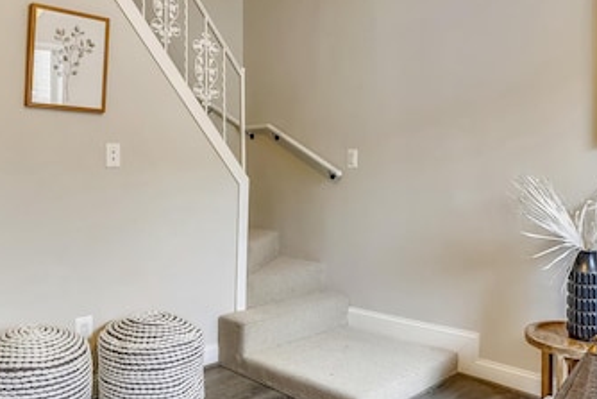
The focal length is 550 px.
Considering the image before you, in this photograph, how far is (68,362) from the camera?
229 cm

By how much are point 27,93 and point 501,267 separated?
2.52m

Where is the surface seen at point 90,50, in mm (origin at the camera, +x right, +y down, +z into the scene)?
(-1022, -730, 2644)

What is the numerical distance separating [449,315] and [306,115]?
1.66 m

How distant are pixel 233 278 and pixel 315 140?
1.15 m

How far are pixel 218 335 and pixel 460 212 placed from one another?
1.59 meters

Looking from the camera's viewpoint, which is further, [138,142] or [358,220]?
[358,220]

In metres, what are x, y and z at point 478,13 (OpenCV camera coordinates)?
(0.99, -1.03, 2.99)

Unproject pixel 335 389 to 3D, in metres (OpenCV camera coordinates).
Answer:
(0.17, 0.91, 2.71)

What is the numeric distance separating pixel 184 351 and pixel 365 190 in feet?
5.16

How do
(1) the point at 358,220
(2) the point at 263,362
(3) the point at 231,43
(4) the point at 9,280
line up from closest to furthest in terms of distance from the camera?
1. (4) the point at 9,280
2. (2) the point at 263,362
3. (1) the point at 358,220
4. (3) the point at 231,43

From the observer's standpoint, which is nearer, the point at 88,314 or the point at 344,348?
the point at 88,314

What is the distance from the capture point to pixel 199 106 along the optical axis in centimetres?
311

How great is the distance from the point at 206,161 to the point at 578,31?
2060mm

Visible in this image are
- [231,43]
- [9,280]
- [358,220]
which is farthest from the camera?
[231,43]

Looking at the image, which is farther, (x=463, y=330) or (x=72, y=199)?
(x=463, y=330)

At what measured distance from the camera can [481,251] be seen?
10.0ft

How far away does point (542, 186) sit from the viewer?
2781 mm

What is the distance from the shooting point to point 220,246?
331 centimetres

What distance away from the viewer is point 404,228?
134 inches

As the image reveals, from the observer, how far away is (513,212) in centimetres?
291

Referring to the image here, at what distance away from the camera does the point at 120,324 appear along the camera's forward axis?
2718mm

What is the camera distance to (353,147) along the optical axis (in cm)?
365
